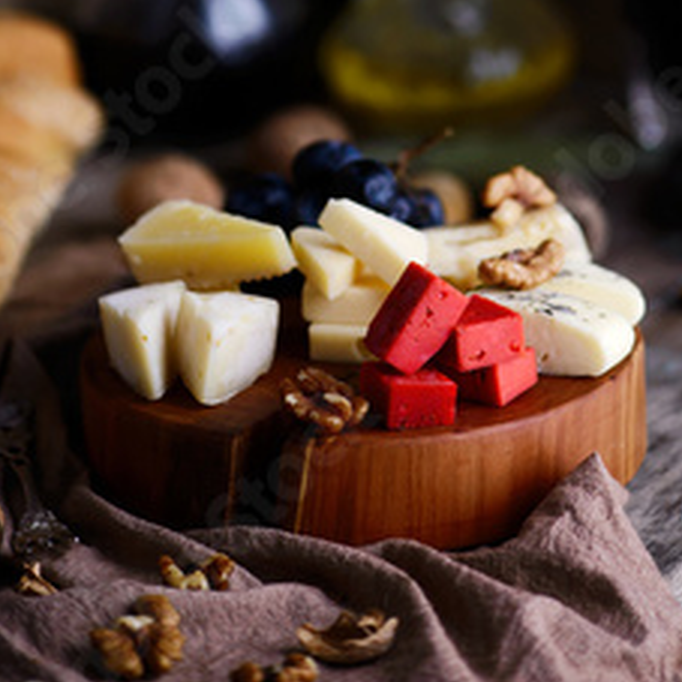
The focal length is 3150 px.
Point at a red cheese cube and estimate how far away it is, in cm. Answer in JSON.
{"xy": [416, 319], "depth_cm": 94.6}
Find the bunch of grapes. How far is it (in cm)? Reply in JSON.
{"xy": [328, 184], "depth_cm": 104.7}
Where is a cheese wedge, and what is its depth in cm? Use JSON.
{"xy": [202, 247], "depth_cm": 100.1}
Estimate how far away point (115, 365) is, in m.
1.00
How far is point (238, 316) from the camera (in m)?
0.97
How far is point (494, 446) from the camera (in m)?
0.95
